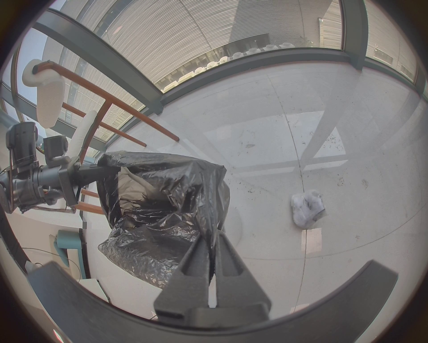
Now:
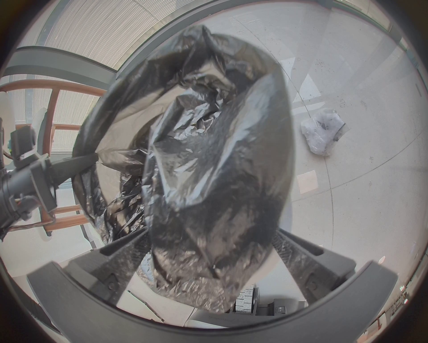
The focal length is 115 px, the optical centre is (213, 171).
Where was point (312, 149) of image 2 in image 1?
[295, 221]
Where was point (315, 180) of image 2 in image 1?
[292, 247]
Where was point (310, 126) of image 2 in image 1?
[298, 202]
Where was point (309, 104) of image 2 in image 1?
[306, 180]
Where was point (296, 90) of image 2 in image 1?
[299, 166]
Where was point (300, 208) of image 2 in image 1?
[272, 266]
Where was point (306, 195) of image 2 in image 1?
[280, 258]
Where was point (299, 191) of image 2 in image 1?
[275, 253]
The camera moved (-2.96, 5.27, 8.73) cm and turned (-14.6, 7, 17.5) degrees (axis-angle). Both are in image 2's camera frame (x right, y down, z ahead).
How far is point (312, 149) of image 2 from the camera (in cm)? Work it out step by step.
In image 1: (295, 221)
Lens distortion: too large to triangulate
Estimated depth ≈ 23.5 cm
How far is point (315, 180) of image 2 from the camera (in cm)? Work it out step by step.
In image 1: (292, 247)
Lens distortion: too large to triangulate
Estimated depth ≈ 25.2 cm
